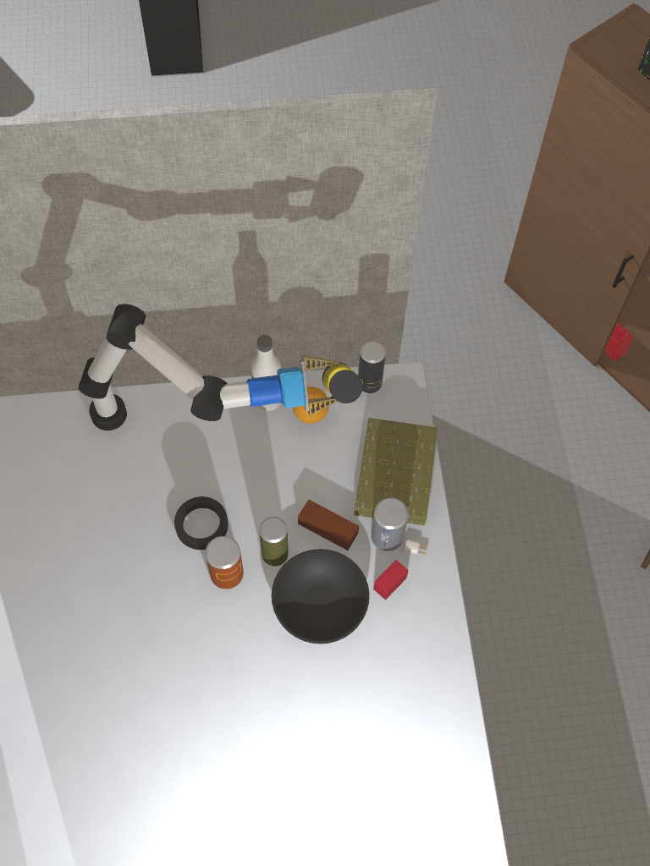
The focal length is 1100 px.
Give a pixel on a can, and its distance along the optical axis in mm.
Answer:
(389, 523), 2089 mm

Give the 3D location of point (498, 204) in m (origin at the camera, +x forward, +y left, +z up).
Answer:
(3.388, -0.534, 0.706)

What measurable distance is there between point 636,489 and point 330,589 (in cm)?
116.2

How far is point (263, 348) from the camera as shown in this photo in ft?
7.02

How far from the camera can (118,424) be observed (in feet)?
7.55

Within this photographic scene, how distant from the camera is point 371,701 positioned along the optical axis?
2056 millimetres

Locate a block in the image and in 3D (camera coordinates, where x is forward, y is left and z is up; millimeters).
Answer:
(327,524), at (2175, -6, -182)

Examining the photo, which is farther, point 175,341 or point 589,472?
point 589,472

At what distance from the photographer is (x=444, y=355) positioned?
3135 millimetres

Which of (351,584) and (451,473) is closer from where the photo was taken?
(351,584)

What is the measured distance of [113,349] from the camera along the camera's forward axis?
2.02 metres

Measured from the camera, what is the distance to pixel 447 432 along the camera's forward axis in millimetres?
3022

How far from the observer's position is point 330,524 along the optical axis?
2175 millimetres

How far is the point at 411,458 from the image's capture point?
2243 millimetres

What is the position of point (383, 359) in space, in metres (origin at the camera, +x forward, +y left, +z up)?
(2.251, -0.121, 0.152)

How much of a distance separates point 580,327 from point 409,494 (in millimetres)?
1099

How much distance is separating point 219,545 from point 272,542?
0.325ft

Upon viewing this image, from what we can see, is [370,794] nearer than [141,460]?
Yes

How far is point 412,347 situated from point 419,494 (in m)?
1.01
